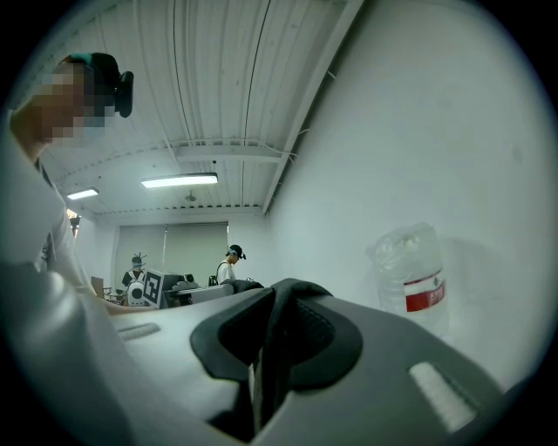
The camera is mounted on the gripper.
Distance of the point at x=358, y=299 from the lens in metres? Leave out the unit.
0.76
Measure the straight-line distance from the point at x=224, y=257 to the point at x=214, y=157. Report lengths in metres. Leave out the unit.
2.34
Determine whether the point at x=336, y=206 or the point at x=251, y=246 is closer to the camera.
point at x=336, y=206
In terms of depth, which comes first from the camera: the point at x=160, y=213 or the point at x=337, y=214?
point at x=337, y=214
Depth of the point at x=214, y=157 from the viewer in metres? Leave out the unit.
1.58
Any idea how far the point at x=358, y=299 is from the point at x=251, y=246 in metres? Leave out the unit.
2.70
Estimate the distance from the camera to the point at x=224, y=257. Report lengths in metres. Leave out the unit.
3.06
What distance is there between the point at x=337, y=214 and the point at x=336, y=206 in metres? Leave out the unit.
0.07
